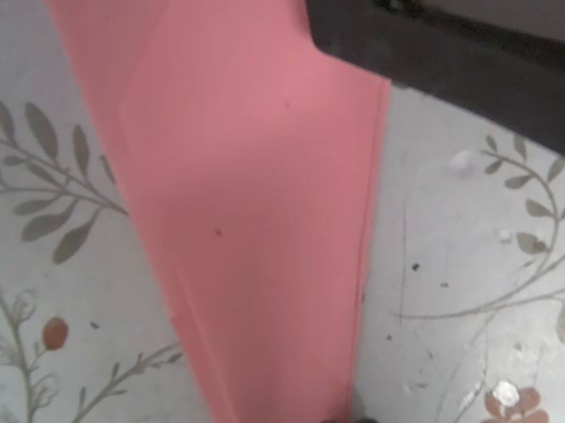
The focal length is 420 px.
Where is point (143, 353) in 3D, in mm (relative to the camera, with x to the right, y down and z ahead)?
(-31, 31, 104)

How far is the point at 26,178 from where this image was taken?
0.333 ft

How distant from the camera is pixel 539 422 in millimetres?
89

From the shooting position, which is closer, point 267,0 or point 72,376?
point 267,0

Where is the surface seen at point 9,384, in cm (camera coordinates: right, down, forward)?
(-6.3, 3.8, 11.2)

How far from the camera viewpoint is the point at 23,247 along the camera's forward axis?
0.105 meters

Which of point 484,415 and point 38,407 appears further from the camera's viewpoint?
point 38,407

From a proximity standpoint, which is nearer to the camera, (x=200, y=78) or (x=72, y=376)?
(x=200, y=78)

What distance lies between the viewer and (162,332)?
0.102m

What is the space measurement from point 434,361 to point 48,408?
0.092 meters

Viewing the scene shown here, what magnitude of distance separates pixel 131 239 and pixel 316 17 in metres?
0.060

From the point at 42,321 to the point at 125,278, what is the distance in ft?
0.074

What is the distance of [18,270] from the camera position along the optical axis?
0.106m

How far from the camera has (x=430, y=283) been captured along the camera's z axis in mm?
88

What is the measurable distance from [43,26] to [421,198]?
0.084 metres

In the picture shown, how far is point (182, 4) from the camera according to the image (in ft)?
0.283

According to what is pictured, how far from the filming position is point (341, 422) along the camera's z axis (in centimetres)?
9.7

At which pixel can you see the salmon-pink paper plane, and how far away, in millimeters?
(242, 127), 88 millimeters
